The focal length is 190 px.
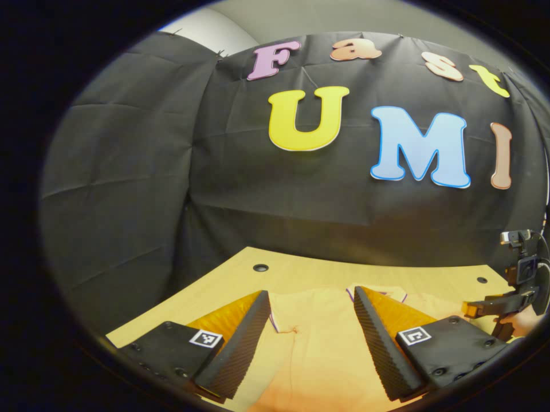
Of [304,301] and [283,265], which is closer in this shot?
[304,301]

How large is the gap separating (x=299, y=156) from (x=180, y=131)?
0.786m

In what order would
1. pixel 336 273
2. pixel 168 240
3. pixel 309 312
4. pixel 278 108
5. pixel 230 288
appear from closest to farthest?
pixel 309 312 < pixel 230 288 < pixel 336 273 < pixel 278 108 < pixel 168 240

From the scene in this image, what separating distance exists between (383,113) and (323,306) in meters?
0.800

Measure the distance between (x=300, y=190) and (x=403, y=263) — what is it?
540 mm

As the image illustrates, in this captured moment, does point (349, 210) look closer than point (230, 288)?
No

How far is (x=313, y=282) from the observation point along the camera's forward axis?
54.4 cm

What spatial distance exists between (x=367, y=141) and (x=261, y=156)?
1.467 feet

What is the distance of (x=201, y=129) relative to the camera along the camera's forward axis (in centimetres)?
95.2

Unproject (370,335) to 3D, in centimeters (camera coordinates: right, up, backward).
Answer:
(5.2, -9.0, -7.2)

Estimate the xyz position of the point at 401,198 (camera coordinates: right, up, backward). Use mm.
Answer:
(446, 36, -541)

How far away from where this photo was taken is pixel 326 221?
675 mm

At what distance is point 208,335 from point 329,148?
71.7 centimetres

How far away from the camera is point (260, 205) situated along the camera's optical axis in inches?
30.88

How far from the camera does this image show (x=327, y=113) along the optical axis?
65.3 centimetres

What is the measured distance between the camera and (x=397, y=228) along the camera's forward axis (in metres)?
0.562

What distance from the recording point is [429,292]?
37.0 cm

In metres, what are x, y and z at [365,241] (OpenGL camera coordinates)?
(0.337, -0.153, -0.620)

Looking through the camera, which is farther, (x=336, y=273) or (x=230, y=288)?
(x=336, y=273)

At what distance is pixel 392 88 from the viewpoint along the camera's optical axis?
19.84 inches

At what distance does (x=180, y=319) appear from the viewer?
1.114ft

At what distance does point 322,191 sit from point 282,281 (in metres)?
0.398

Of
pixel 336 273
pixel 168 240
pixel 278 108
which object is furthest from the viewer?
pixel 168 240
